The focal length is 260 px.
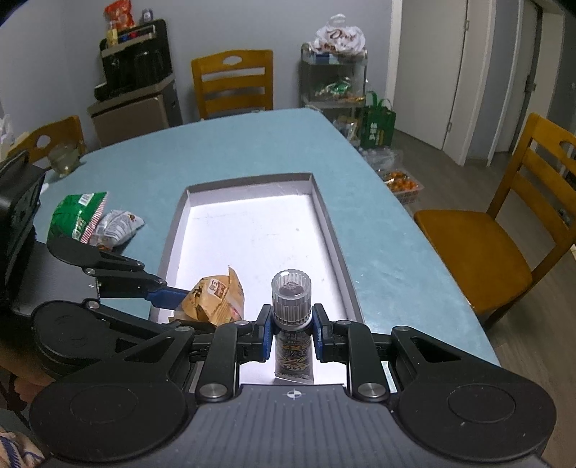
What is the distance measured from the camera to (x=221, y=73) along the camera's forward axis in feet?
4.010

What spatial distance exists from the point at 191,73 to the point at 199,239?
1.401m

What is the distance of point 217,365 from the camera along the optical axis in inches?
2.61

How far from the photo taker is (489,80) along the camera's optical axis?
1448 mm

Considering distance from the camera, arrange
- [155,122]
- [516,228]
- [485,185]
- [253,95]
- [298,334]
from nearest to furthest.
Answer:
[298,334] → [155,122] → [253,95] → [516,228] → [485,185]

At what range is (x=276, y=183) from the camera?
0.393 metres

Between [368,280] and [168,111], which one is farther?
[168,111]

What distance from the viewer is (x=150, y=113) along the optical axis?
102.7 centimetres

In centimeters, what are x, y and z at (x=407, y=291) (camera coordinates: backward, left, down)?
(-28.2, -12.7, 5.1)

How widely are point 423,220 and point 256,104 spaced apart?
3.422 feet

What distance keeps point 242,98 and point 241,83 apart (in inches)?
3.47

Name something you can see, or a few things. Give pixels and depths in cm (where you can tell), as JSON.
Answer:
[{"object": "clear ribbed cap", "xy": [291, 298]}, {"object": "green packet", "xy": [77, 217], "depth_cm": 31.2}, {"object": "silver packet", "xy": [117, 224], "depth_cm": 32.8}]

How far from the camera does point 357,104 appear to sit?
1361 millimetres

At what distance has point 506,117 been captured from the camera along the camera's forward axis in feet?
6.165

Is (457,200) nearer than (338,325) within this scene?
No

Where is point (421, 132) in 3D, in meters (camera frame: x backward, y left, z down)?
(-2.353, -1.299, -1.161)

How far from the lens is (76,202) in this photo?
32.3cm

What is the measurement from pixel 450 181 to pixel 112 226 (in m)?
2.212
